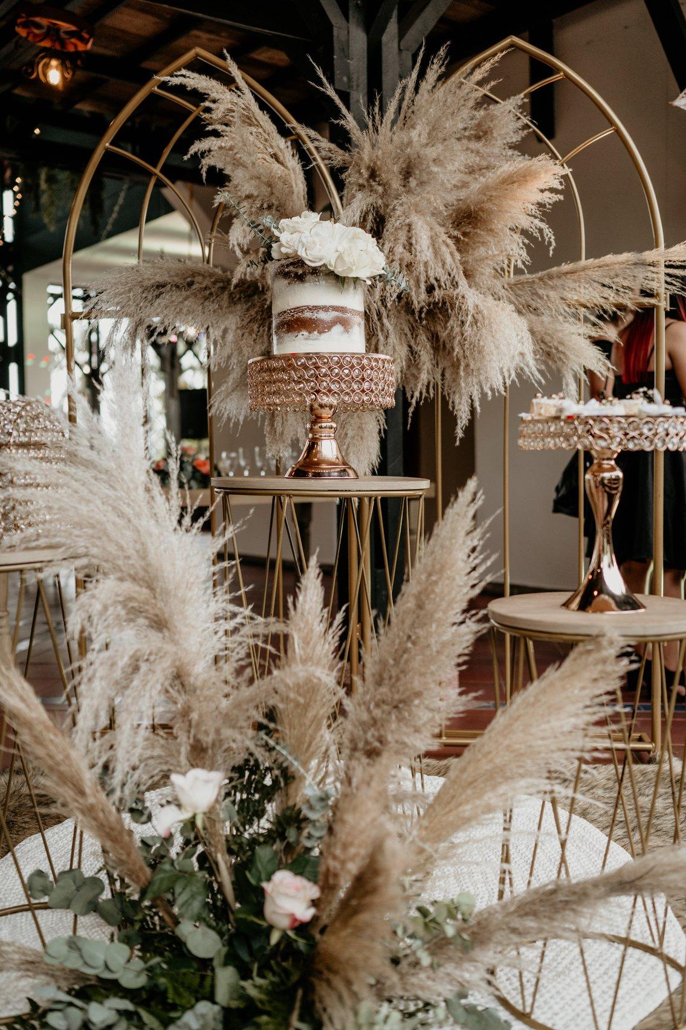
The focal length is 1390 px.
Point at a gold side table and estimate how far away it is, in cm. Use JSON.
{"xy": [350, 527], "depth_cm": 261.5}
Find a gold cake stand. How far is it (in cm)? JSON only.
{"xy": [321, 400], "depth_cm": 251.2}
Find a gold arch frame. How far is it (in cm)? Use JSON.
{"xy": [657, 304], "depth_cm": 288.2}
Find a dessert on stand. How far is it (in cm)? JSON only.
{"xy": [320, 337], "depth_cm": 253.3}
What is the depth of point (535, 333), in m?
2.755
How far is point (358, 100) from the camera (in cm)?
339.1
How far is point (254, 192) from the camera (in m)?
2.635
